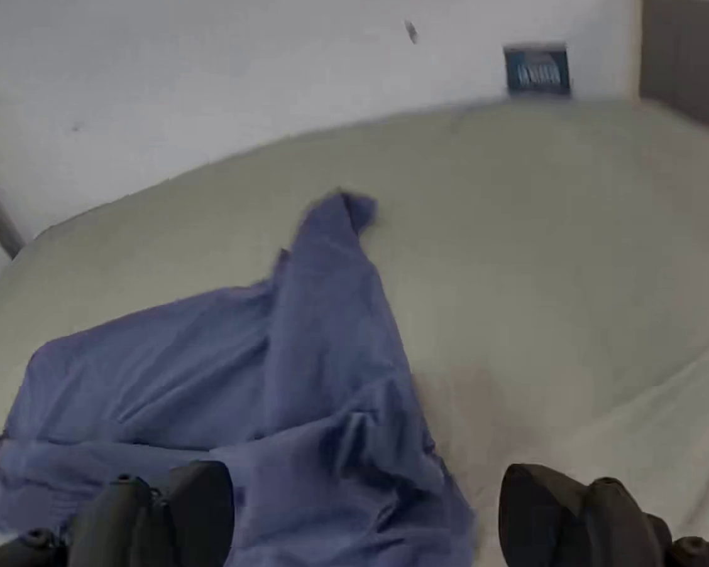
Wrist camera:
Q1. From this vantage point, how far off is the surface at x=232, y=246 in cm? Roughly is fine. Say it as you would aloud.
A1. Forty-eight centimetres

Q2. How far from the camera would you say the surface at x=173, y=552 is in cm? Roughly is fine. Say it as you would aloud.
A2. Six centimetres

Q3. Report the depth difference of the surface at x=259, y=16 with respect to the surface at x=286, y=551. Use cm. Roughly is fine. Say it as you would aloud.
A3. Forty-eight centimetres

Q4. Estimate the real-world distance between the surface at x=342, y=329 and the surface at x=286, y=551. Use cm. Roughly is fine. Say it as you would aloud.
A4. Eighteen centimetres

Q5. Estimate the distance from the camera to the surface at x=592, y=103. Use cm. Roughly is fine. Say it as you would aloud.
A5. Sixty-two centimetres

